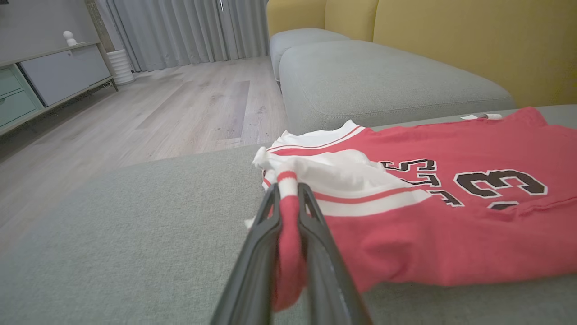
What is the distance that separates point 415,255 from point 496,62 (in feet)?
2.692

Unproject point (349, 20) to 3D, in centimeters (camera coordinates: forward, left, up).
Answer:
(164.2, -46.5, 115.3)

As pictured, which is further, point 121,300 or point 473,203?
point 473,203

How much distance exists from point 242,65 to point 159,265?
9.687 feet

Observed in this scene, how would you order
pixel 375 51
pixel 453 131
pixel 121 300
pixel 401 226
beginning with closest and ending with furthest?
pixel 401 226 → pixel 121 300 → pixel 453 131 → pixel 375 51

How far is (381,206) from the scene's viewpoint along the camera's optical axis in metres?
0.134

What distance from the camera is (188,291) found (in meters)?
0.162

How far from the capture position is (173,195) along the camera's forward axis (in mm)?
261

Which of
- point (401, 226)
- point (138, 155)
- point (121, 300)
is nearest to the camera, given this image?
point (401, 226)

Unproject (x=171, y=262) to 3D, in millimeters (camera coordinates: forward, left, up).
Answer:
(183, 99, -77)

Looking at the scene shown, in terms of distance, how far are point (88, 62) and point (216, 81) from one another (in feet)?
3.757

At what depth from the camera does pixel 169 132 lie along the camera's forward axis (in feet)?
4.331

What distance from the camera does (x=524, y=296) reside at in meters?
0.134

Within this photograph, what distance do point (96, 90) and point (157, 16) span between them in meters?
1.304

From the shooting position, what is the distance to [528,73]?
53.5 centimetres

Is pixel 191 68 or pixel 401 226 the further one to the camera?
pixel 191 68

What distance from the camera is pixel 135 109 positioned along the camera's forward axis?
174.0 cm

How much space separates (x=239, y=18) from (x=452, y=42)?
299.9 centimetres

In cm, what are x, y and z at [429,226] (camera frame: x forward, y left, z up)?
(14.0, -9.1, -3.5)

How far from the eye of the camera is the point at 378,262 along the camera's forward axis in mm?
120

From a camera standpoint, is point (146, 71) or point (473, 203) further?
point (146, 71)

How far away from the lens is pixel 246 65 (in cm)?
271.7

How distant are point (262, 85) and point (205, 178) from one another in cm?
184.9
